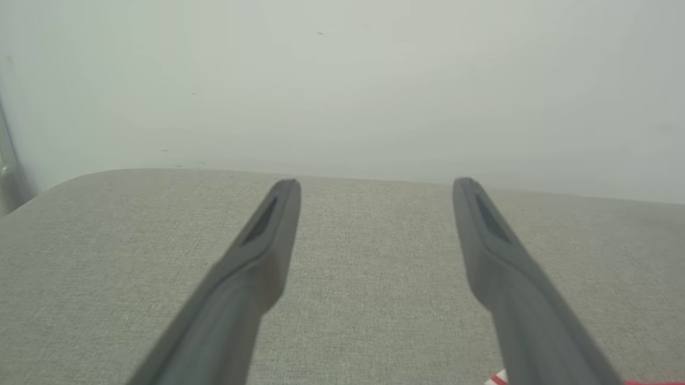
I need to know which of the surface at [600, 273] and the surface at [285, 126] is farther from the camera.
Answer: The surface at [285, 126]
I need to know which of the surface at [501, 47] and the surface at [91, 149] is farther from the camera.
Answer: The surface at [91, 149]
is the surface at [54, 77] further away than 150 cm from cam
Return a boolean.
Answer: False
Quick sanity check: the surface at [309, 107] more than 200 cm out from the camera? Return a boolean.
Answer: False
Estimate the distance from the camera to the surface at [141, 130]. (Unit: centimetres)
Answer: ~72.0 cm
